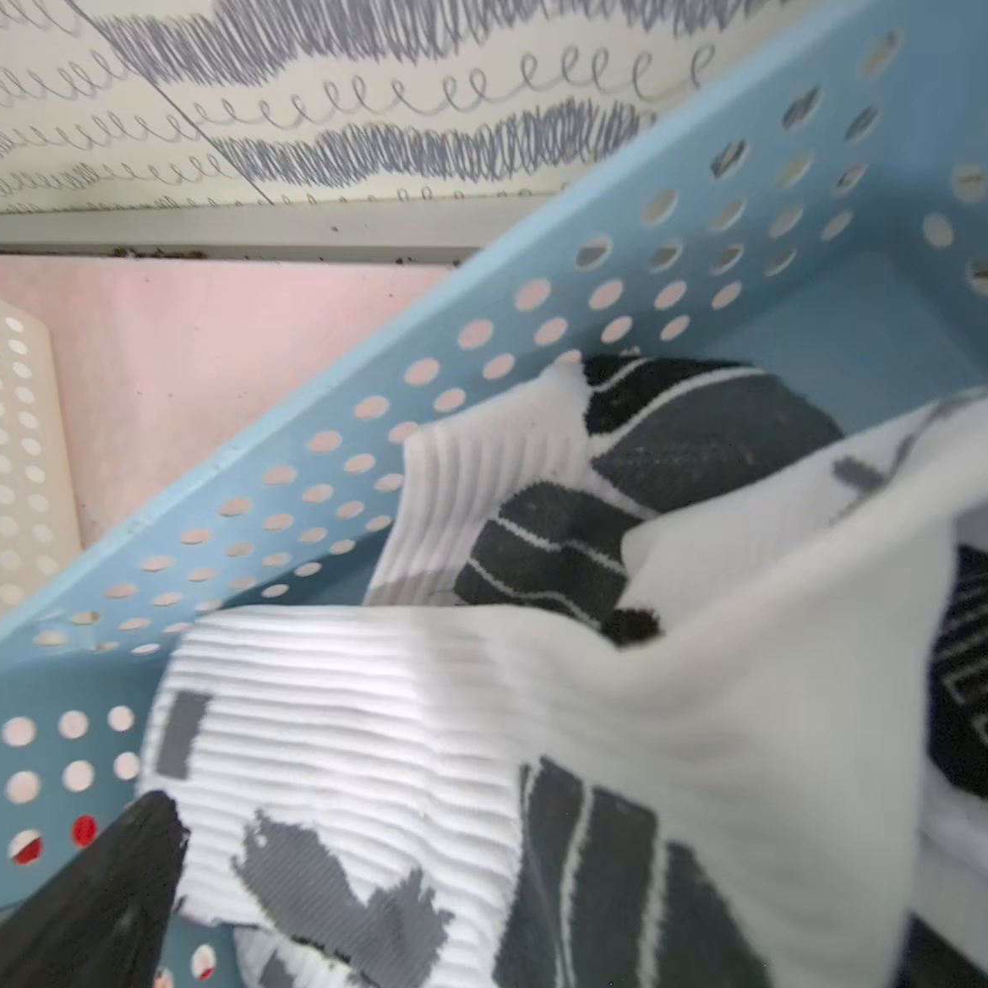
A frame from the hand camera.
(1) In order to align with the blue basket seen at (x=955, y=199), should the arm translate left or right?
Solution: Pretty sure it's right.
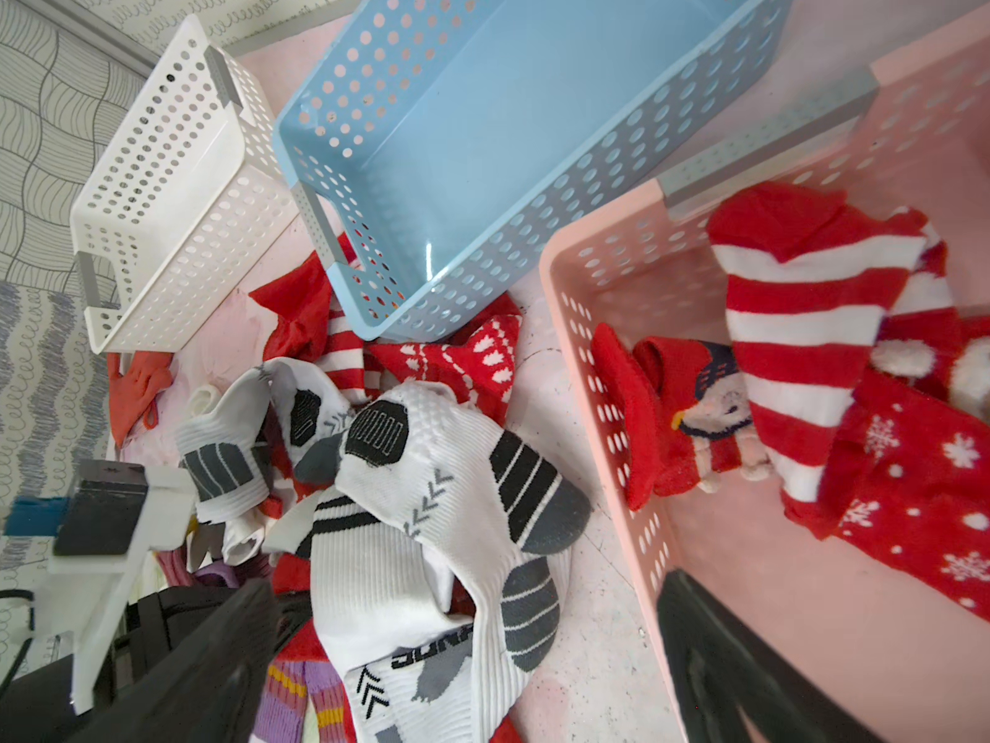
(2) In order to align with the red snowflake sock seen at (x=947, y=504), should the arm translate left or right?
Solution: Pretty sure it's right.
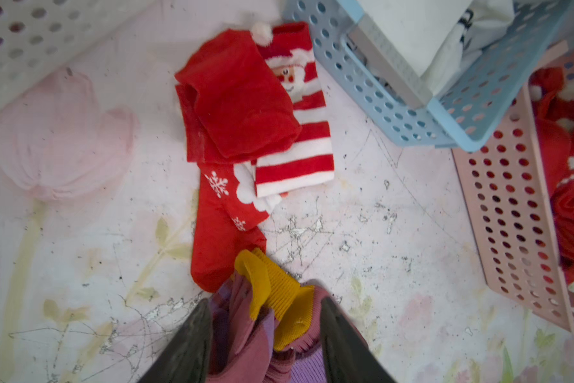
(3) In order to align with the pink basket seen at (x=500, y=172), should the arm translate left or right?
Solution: Pretty sure it's right.
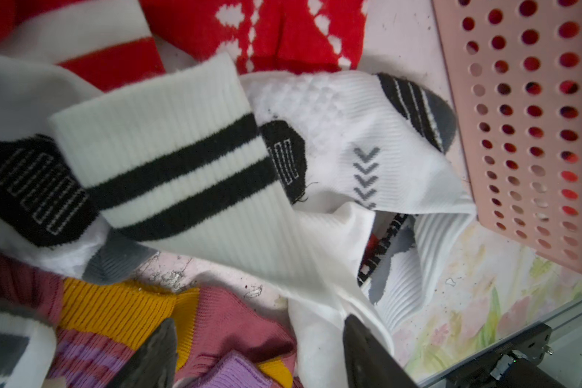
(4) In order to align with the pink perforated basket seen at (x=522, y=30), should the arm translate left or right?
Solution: Pretty sure it's right.
